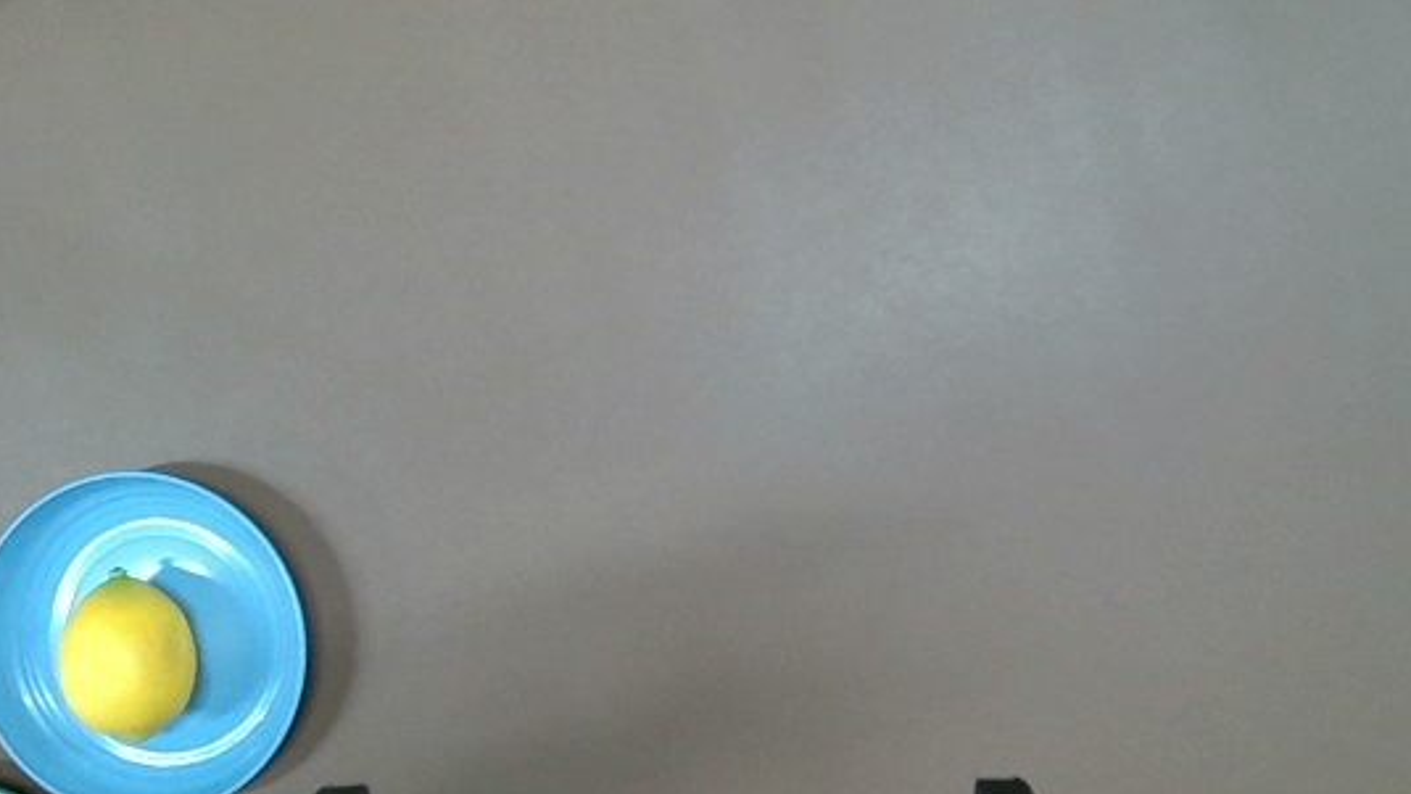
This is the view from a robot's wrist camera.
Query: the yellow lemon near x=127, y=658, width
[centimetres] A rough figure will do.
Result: I'd estimate 7 cm.
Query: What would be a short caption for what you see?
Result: Lemon on a blue plate
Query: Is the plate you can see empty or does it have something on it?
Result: It has a single yellow fruit on it.
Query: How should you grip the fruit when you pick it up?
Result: Gently, around its sides
